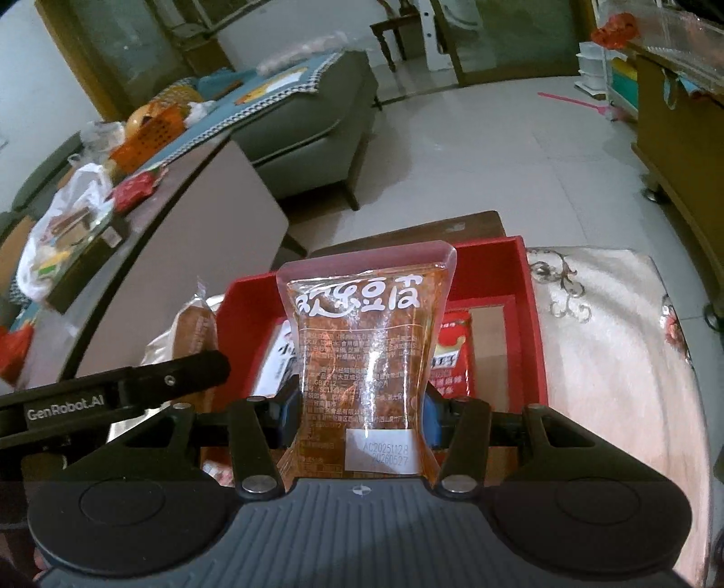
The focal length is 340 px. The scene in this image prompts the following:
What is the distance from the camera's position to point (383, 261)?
0.141 metres

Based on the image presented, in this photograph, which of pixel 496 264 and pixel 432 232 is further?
pixel 432 232

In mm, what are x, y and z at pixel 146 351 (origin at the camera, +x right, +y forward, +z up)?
(-310, 414, -65)

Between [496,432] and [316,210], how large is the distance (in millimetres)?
1027

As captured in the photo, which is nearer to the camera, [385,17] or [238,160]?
[238,160]

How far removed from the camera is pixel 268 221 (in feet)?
2.486

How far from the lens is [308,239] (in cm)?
95.6

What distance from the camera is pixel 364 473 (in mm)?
107

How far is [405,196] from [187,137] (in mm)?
677

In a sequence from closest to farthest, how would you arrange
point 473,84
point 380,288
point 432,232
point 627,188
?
point 380,288, point 432,232, point 627,188, point 473,84

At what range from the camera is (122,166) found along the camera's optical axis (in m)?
0.898

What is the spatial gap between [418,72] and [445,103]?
76.5cm

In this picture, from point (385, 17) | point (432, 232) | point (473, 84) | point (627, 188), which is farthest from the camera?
point (385, 17)

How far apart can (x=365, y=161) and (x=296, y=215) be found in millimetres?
334

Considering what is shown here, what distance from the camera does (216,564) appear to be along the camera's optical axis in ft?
0.113

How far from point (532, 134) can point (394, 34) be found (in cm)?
191.2

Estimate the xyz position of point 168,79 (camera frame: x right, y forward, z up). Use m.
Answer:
(-1.234, 1.525, 1.446)

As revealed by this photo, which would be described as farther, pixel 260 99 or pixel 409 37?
pixel 409 37

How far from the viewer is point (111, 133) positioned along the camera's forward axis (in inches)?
33.07

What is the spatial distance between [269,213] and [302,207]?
1.125ft

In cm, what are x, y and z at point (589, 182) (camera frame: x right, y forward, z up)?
(59.1, 68.8, 32.0)

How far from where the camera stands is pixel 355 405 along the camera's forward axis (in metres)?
0.118

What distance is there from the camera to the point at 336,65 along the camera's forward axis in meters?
0.773
